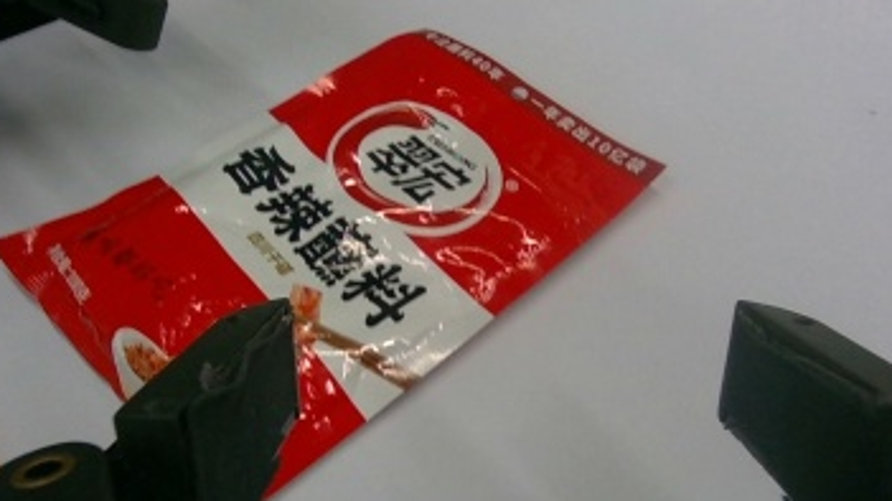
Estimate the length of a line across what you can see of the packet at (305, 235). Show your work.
True size: about 21.7 cm
Endpoints: (111, 383), (514, 77)
Size in pixels = sqrt((514 - 111)^2 + (383 - 77)^2) = 506 px
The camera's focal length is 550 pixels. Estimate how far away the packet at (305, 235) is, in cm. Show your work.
Depth = focal length * true size / size in pixels = 550 * 21.7 / 506 = 23.6 cm
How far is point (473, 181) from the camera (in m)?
0.235
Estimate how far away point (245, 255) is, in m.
0.212
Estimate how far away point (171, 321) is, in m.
0.192
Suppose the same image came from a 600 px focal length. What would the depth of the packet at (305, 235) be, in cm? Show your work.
Depth = focal length * true size / size in pixels = 600 * 21.7 / 506 = 25.7 cm
